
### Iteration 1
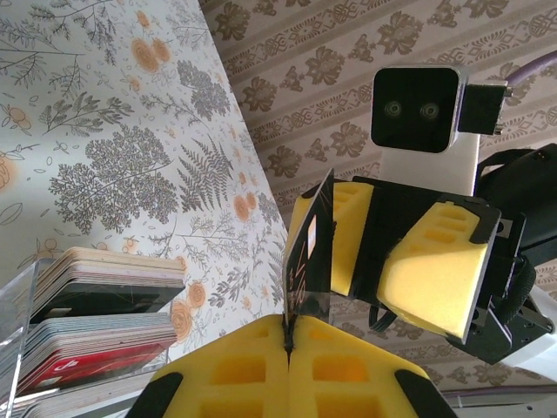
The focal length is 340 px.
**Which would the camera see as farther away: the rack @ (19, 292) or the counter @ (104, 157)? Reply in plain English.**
My answer is the counter.

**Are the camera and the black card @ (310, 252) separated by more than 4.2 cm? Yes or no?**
Yes.

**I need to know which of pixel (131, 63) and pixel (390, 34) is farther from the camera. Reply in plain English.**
Pixel (390, 34) is farther.


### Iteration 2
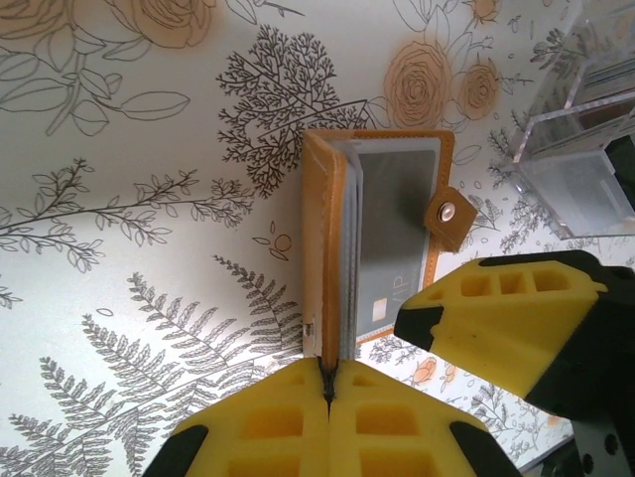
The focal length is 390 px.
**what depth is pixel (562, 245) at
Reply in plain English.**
Pixel (562, 245) sits about 28.2 cm away.

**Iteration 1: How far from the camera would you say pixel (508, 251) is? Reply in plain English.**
Its depth is about 16.6 cm.

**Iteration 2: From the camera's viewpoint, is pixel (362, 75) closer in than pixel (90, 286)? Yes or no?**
No.


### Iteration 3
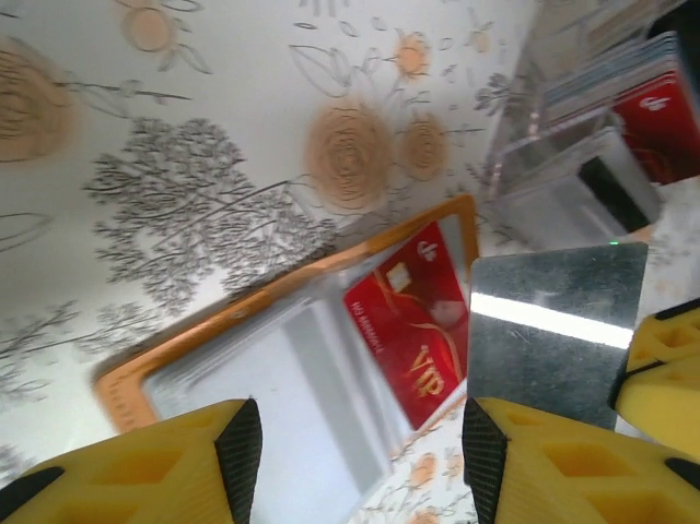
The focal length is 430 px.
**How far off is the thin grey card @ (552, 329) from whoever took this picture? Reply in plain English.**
13.7 cm.

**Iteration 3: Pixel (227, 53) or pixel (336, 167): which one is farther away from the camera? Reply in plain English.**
Farther: pixel (336, 167)

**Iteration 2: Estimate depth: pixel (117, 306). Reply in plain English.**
I'd say 13.1 cm.

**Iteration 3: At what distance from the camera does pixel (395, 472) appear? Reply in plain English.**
Pixel (395, 472) sits about 20.6 cm away.

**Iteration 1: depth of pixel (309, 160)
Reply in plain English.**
The depth is 66.9 cm.

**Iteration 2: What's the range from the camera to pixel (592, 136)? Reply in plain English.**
19.7 cm.

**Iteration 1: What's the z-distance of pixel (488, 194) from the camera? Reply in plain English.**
It's about 22.1 cm away.

